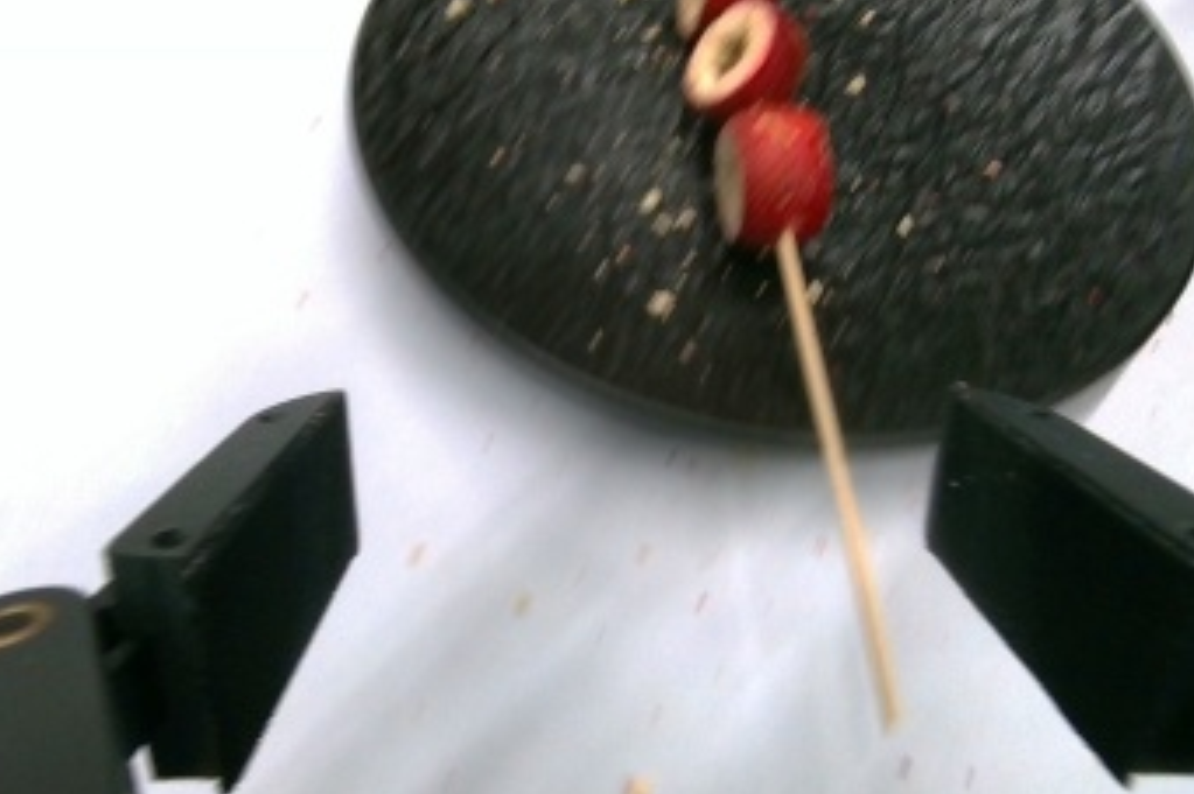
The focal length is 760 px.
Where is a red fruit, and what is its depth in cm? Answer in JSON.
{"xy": [747, 64], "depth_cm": 18.3}
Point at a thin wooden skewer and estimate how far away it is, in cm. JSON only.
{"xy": [789, 253], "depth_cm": 16.8}
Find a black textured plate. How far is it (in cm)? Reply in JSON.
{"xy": [1003, 257], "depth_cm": 17.5}
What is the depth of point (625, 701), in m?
0.14
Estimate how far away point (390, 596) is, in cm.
15.3
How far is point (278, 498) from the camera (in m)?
0.08
